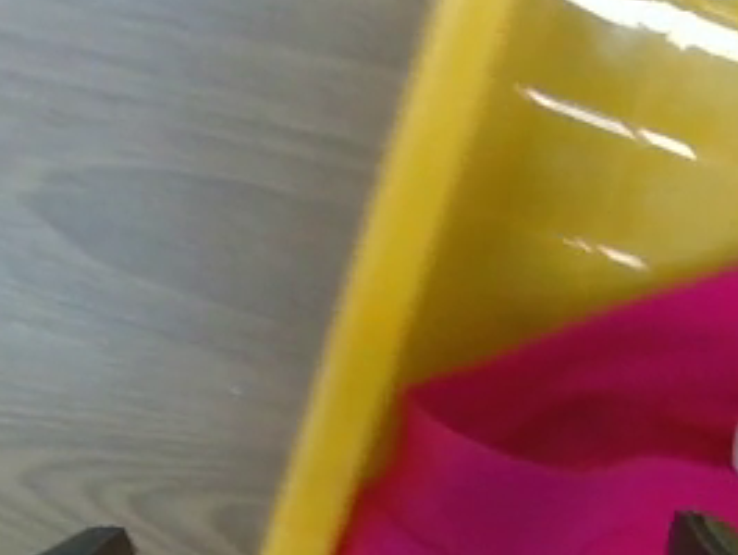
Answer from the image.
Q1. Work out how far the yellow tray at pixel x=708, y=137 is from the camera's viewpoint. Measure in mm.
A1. I'd say 235 millimetres.

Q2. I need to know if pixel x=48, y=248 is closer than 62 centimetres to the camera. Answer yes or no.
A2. Yes

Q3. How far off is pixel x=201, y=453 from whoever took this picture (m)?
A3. Roughly 0.263 metres from the viewpoint.

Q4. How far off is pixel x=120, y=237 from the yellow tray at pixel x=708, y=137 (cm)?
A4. I'd say 13.1 centimetres.

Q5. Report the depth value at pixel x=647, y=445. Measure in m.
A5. About 0.240 metres from the camera.

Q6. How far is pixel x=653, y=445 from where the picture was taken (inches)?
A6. I'd estimate 9.5 inches.

